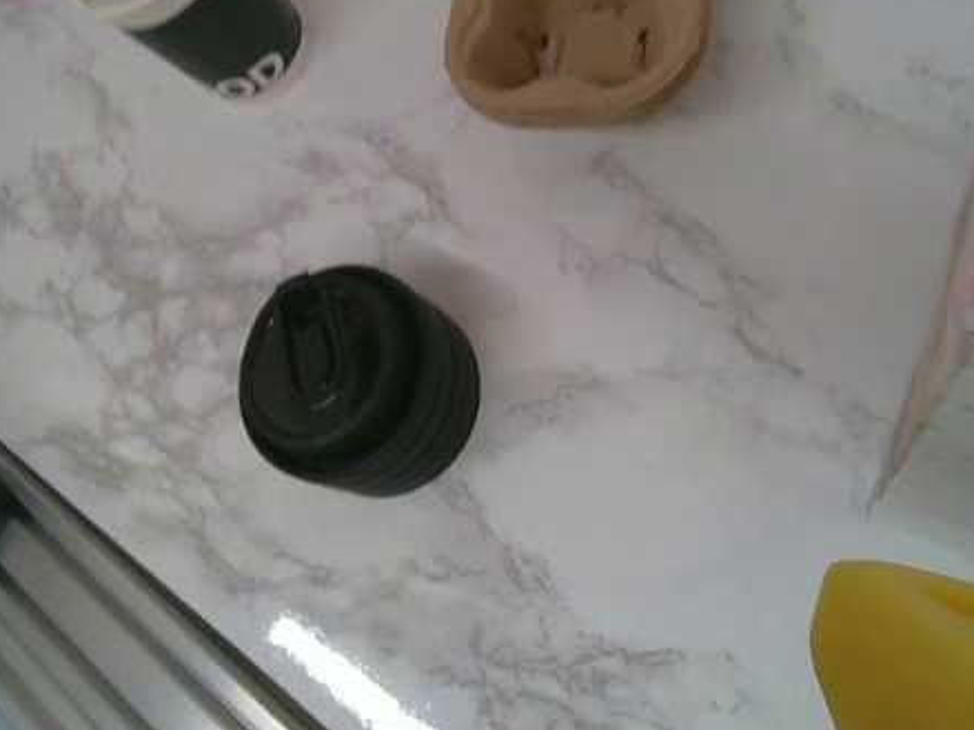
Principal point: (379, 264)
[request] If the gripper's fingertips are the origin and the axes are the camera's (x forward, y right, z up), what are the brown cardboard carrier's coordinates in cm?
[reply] (30.5, 9.1, 14.8)
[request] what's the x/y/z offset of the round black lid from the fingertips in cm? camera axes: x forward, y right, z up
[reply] (24.1, -1.9, 0.0)
